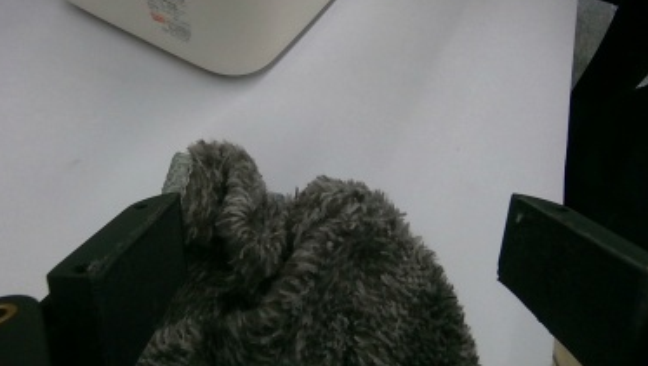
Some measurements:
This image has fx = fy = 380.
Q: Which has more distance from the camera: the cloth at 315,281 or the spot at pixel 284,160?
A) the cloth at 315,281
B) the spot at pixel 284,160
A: B
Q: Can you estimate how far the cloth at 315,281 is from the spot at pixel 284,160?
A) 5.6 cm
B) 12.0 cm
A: B
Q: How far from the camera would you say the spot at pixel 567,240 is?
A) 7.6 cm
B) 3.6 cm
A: A
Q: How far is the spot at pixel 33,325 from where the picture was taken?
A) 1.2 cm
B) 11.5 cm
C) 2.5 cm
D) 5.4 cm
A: D
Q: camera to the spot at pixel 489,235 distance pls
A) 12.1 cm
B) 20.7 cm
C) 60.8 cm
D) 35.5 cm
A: B
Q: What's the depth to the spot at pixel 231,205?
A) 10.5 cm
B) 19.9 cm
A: A
